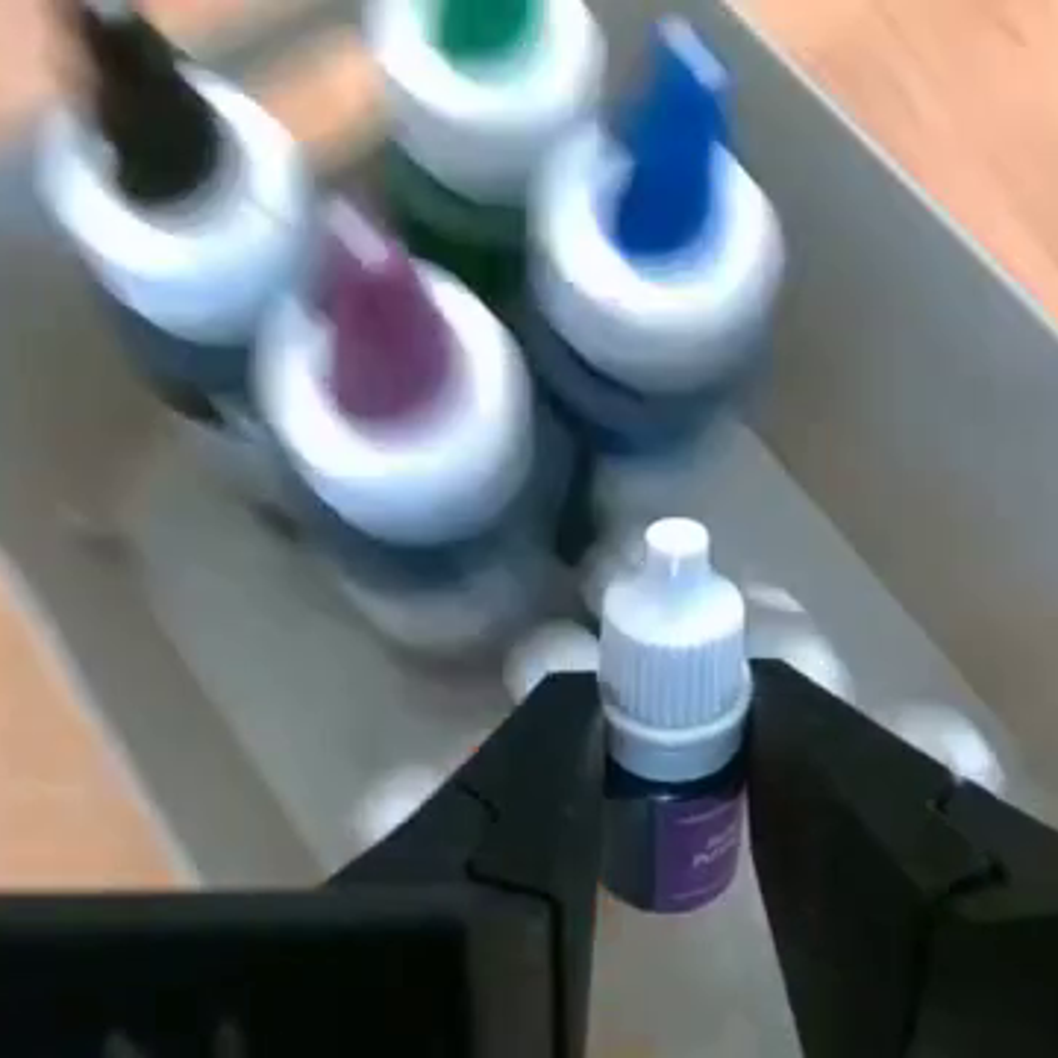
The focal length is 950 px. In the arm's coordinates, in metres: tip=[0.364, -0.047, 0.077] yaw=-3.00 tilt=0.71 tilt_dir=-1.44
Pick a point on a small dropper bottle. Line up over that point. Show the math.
Small dropper bottle: at (668, 733)
Where the gripper would land: (669, 695)
Offset right in the picture ≈ -0.002 m
Offset up in the picture ≈ -0.007 m
Picture right, in the arm's axes = (cos(yaw), sin(yaw)) = (cos(-3.00), sin(-3.00)) = (-0.990, -0.141)
Picture up, in the arm's axes = (-sin(yaw), cos(yaw)) = (0.141, -0.990)
Move = offset right * picture right + offset up * picture up = -0.002 * (-0.990, -0.141) + (-0.007) * (0.141, -0.990) = (0.001, 0.007) m
New position = tip + move = (0.364, -0.047) + (0.001, 0.007) = (0.365, -0.040) m
Distance to move = sqrt(0.001^2 + 0.007^2) = 0.007 m
Lined up to begin with (within 0.02 m)? 0.007 < 0.02, so yes
